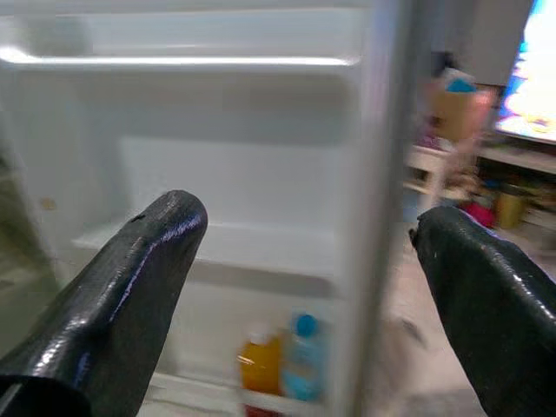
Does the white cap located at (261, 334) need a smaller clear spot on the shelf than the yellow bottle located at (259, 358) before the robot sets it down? Yes.
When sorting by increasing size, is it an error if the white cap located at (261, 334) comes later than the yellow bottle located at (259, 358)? Yes.
